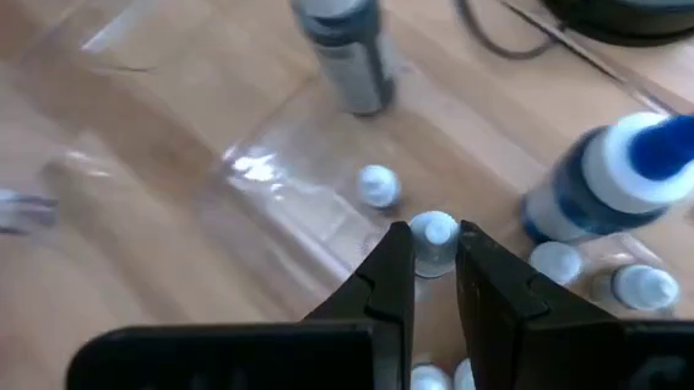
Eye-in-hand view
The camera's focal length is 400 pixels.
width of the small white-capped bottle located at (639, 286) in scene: 1.8 centimeters
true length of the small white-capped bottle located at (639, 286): 4.1 centimeters
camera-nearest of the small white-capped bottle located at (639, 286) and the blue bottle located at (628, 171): the blue bottle
